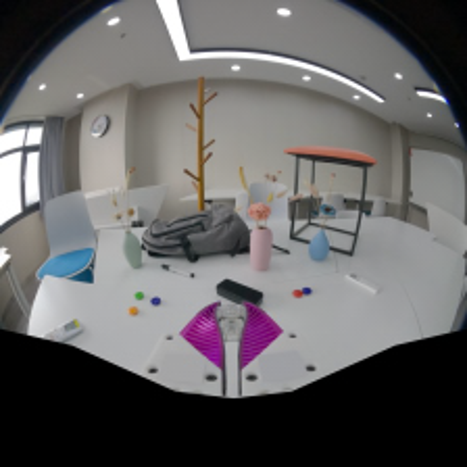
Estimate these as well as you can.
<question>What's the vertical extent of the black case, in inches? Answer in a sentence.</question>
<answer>In this pose, the height of the black case is 1.4 inches.</answer>
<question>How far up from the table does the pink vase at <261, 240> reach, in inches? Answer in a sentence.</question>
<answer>The pink vase at <261, 240> stands 5.9 inches high.</answer>
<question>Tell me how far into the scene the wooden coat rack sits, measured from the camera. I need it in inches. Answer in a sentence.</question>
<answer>The camera sees the wooden coat rack at a depth of 47.7 inches.</answer>
